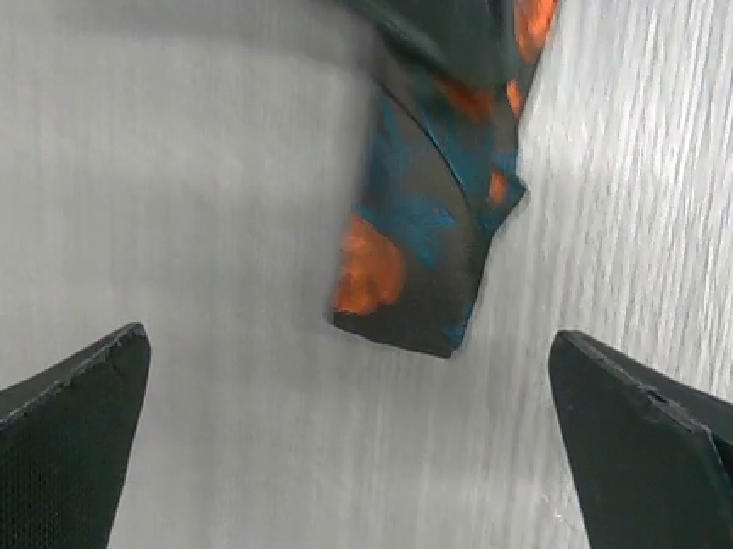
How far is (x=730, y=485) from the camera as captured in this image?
0.08 meters

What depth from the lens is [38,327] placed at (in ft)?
0.69

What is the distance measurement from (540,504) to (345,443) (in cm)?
6.3

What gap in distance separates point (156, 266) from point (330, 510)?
3.71 inches

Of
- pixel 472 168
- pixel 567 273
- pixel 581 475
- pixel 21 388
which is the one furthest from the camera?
pixel 567 273

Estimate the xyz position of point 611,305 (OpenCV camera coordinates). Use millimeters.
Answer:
(70, 9, 190)

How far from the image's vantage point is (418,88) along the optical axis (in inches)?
6.35

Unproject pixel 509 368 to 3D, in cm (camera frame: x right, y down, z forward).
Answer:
(4.2, 2.8, 19.7)

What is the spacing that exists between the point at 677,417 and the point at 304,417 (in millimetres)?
133

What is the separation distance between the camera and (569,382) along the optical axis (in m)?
0.14

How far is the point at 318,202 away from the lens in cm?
19.3

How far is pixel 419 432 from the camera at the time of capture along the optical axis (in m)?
0.20

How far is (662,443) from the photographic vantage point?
0.319 feet

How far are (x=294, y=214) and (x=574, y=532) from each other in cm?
13.0

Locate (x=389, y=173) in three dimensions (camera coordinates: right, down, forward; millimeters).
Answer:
(6, -25, 166)

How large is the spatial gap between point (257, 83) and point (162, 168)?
38mm

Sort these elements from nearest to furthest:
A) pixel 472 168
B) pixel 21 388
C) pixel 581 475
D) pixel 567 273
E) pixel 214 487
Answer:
pixel 21 388, pixel 581 475, pixel 472 168, pixel 567 273, pixel 214 487

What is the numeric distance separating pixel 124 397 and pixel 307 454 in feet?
0.29

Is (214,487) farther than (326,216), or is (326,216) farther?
(214,487)

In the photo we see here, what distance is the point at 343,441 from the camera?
0.683 ft

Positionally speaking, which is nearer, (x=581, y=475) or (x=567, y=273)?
(x=581, y=475)

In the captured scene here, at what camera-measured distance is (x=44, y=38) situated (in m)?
0.19

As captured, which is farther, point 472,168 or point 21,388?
point 472,168
